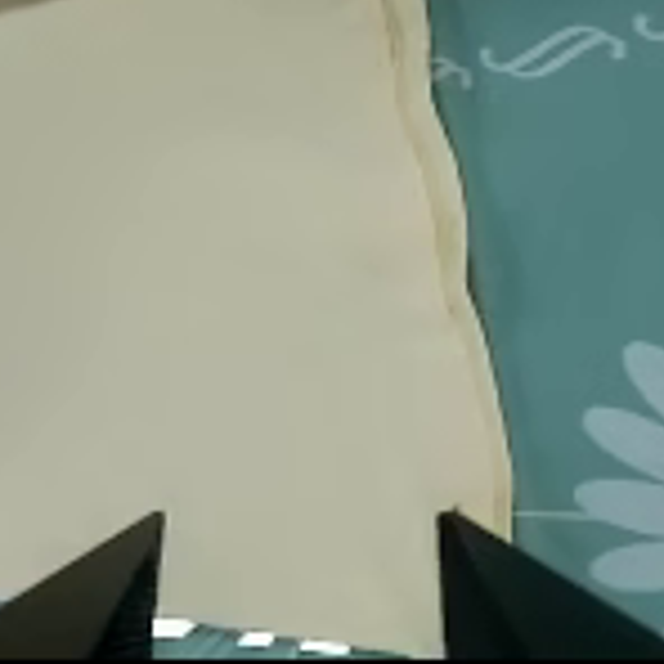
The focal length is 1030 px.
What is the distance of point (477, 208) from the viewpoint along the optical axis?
252 mm

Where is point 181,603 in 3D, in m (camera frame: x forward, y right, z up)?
(0.325, -0.048, -0.086)

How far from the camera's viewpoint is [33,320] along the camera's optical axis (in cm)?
31.4

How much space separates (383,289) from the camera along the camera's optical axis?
0.871ft

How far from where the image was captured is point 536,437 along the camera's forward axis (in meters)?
0.263

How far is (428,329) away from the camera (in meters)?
0.264

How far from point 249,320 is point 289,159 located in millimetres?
47

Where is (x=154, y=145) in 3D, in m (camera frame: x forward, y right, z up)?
(0.281, -0.049, 0.051)

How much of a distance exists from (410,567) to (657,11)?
0.515 ft

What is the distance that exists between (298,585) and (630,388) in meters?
0.115

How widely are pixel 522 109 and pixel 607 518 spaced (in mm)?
104

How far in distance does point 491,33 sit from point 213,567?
17.6 centimetres

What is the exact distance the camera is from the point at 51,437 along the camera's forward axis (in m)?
0.323

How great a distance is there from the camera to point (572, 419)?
258 mm

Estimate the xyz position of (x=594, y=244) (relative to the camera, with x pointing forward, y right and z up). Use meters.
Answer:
(0.242, 0.061, 0.020)

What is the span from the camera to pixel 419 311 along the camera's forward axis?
26.4 centimetres

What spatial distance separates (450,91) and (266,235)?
62 mm

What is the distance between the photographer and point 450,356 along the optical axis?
10.41 inches
